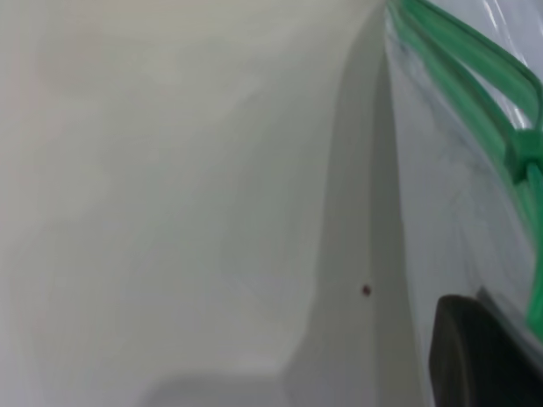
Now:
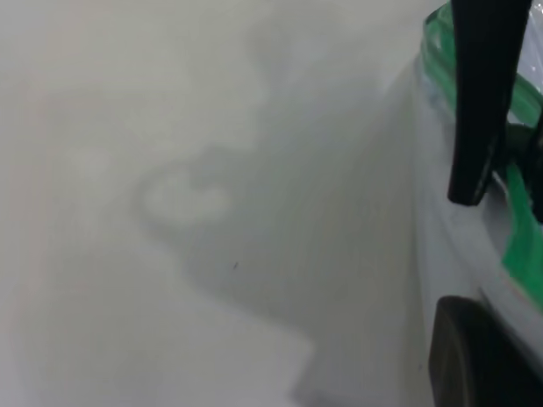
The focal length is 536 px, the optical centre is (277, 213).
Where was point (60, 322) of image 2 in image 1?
[66, 153]
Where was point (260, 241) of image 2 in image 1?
[264, 95]
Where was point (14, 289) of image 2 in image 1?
[21, 119]
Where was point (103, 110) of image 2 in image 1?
out of view
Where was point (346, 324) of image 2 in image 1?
[344, 176]
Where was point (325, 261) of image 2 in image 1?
[327, 118]
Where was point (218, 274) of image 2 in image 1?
[222, 121]
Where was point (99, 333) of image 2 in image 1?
[104, 166]
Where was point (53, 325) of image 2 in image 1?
[60, 155]
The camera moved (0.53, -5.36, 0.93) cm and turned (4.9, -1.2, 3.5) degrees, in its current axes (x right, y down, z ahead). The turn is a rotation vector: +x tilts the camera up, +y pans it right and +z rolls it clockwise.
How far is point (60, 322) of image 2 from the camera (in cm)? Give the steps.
In image 1: (66, 153)
Lens distortion: small
Corrected for the turn = (66, 153) rotated by (-4.9, 1.2, -3.5) degrees = (78, 212)
Shift in y = 212 - 322 = -110 px
Pixels from centre = 212 - 213 = -1 px
Depth = (focal length * move down - pixels from centre * move ahead) / shift = (536 * (-5.36) - (-1) * 0.93) / (-110) = (-2872.96 - (-0.93)) / (-110) = -2872.03 / (-110) = 26.1 cm
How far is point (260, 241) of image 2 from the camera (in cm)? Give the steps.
In image 1: (264, 95)
Lens distortion: small
Corrected for the turn = (264, 95) rotated by (-4.9, 1.2, -3.5) degrees = (270, 143)
Shift in y = 143 - 241 = -98 px
Pixels from centre = 143 - 213 = -70 px
Depth = (focal length * move down - pixels from centre * move ahead) / shift = (536 * (-5.36) - (-70) * 0.93) / (-98) = (-2872.96 - (-65.1)) / (-98) = -2807.86 / (-98) = 28.7 cm
